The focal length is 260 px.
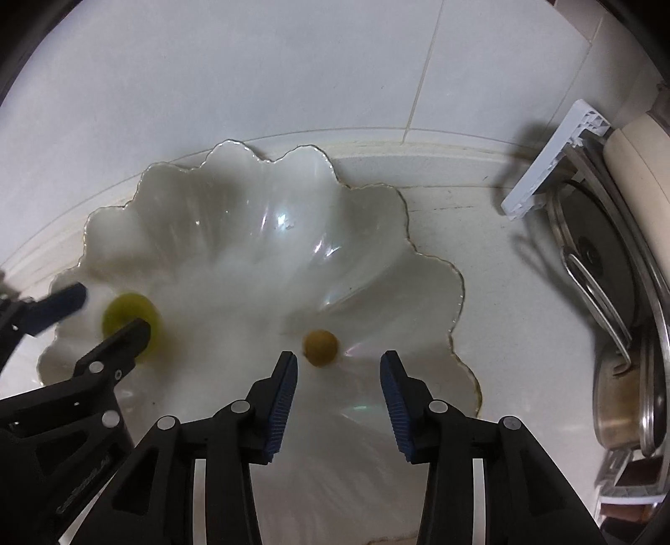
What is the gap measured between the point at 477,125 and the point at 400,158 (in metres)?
0.095

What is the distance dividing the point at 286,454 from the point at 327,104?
246 millimetres

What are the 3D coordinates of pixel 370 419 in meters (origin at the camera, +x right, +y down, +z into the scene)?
(0.019, 0.079, 0.142)

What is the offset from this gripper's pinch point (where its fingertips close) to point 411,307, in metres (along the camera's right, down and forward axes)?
(0.040, -0.026, 0.011)

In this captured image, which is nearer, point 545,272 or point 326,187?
point 326,187

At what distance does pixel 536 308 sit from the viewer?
0.205 m

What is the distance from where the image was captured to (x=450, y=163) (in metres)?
0.221

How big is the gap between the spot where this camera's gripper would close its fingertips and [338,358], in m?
0.034

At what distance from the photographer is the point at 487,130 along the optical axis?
196 mm

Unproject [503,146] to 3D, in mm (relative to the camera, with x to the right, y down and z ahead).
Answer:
(187, -161, 217)

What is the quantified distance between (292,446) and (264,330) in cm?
8.0

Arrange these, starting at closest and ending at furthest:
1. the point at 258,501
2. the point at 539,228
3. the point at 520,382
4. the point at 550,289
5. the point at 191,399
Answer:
1. the point at 258,501
2. the point at 191,399
3. the point at 520,382
4. the point at 550,289
5. the point at 539,228

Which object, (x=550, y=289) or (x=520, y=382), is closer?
(x=520, y=382)

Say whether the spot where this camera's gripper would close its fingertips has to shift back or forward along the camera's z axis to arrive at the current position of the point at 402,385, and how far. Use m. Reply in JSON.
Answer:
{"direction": "back", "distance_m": 0.040}

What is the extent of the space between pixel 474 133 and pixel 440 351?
0.221 metres

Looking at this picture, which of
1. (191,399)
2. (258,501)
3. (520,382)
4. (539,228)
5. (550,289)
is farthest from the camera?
(539,228)

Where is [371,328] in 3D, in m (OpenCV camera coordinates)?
(0.020, 0.025, 0.157)

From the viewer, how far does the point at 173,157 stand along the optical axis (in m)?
0.158

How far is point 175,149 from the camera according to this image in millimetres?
153

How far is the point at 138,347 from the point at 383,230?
0.156 metres

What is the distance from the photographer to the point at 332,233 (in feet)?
0.549

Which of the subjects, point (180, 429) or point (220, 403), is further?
point (220, 403)

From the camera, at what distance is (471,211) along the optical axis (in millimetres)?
245

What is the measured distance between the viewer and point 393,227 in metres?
0.147

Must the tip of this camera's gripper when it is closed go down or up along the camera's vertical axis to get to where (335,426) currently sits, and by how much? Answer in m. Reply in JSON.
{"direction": "down", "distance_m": 0.049}

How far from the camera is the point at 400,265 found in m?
0.147

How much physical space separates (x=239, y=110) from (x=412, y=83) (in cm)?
13.2
